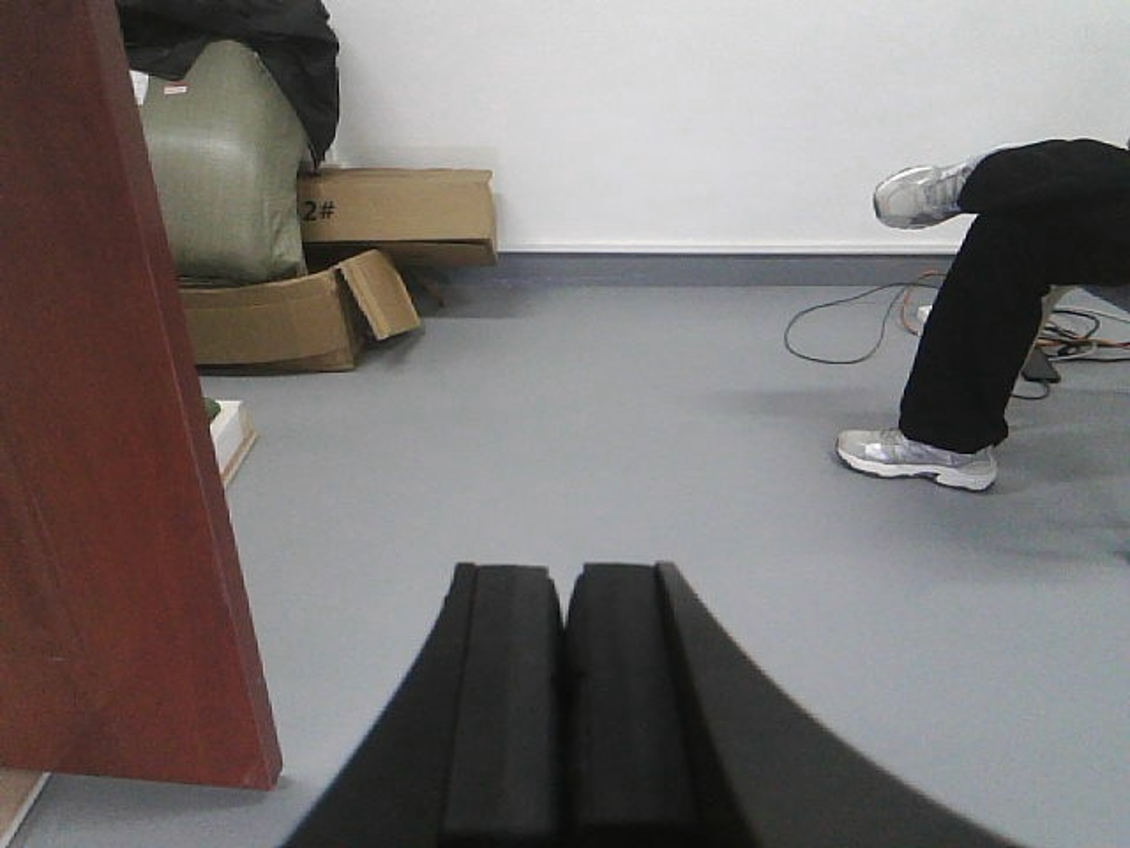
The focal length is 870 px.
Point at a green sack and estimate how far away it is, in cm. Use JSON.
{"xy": [225, 140], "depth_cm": 195.8}
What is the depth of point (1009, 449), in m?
1.849
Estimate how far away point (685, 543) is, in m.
1.573
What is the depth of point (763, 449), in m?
1.841
